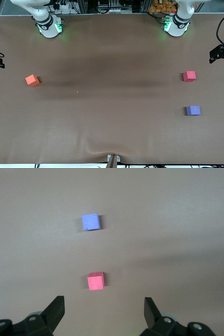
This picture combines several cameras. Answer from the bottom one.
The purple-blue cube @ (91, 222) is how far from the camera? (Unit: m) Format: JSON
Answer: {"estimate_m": 0.529}
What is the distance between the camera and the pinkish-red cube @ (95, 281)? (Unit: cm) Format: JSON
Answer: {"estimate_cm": 56.7}
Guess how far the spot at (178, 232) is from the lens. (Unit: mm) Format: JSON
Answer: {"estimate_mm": 588}
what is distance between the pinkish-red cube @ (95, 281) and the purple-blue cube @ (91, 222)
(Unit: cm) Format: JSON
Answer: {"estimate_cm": 23.9}
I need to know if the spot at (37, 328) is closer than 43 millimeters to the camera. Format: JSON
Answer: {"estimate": false}
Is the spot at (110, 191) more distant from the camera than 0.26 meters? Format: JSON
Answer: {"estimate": true}
